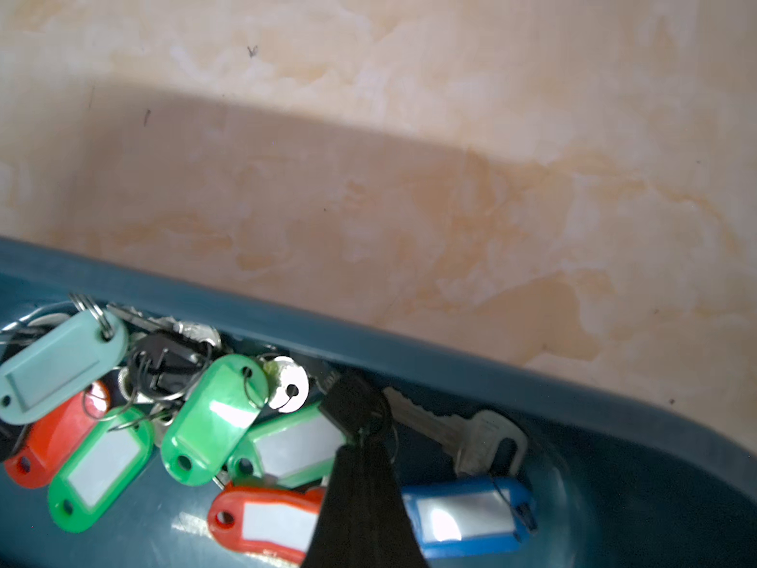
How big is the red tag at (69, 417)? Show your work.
Actual span ~ 4.9 cm
Opposite edges: (17, 483), (99, 381)
Apparent span = sqrt((99 - 17)**2 + (483 - 381)**2) = 131 px
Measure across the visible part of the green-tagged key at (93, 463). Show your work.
Actual span ~ 2.1 cm
Opposite edges: (78, 450), (123, 489)
Apparent span = sqrt((123 - 78)**2 + (489 - 450)**2) = 60 px
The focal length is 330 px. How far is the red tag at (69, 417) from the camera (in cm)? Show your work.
Distance from the camera = focal length * actual span / apparent span = 330 * 4.9 / 131 = 12.3 cm
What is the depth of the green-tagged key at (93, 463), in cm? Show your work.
Distance from the camera = focal length * actual span / apparent span = 330 * 2.1 / 60 = 11.6 cm
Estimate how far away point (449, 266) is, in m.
0.12
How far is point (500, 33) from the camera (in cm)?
12.0
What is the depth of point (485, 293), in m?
0.12
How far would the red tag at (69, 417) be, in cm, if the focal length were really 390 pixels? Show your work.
Distance from the camera = focal length * actual span / apparent span = 390 * 4.9 / 131 = 14.6 cm
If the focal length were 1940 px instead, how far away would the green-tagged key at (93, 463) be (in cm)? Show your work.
Distance from the camera = focal length * actual span / apparent span = 1940 * 2.1 / 60 = 67.9 cm
